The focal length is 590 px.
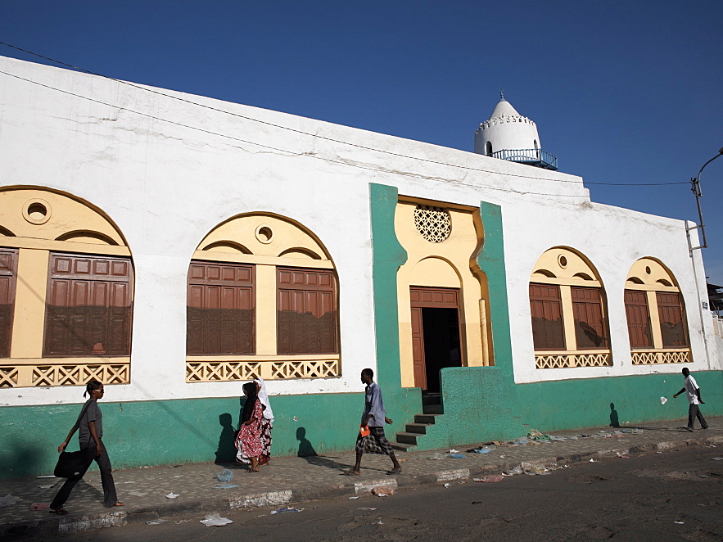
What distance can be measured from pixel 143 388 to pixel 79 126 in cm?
408

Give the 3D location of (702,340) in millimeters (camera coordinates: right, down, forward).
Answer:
(9316, 1893, 16098)

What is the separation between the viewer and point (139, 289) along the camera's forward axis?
8935 mm

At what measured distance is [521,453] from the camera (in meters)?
9.69

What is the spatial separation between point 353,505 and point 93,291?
5054 mm

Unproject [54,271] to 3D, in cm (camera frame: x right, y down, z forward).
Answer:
(-451, 1, 864)

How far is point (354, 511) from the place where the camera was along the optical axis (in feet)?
20.8

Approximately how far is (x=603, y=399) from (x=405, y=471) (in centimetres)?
735

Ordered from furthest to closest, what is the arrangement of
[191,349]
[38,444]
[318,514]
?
[191,349], [38,444], [318,514]

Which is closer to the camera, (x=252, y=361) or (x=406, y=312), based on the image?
(x=252, y=361)

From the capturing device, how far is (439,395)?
41.1 ft

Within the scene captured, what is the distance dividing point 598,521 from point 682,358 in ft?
39.6

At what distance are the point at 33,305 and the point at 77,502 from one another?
10.5 ft

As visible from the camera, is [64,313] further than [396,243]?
No

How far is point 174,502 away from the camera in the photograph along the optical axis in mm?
6444

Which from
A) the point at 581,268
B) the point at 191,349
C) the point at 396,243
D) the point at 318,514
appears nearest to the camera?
the point at 318,514

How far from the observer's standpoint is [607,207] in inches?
594

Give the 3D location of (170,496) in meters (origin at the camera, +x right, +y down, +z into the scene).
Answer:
(-2.17, 2.57, 6.69)

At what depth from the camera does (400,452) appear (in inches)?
394

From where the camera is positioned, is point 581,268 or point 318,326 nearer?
point 318,326

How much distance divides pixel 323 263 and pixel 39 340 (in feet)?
15.4

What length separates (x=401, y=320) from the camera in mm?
11679

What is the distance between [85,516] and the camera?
5905mm
